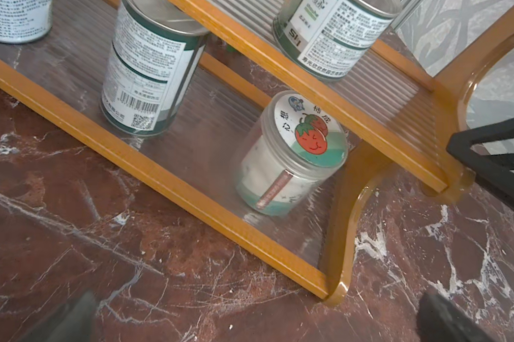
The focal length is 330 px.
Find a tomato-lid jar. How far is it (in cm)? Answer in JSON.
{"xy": [294, 158], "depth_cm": 27.0}
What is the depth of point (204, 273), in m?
0.285
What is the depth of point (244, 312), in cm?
28.2
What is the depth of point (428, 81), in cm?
33.5
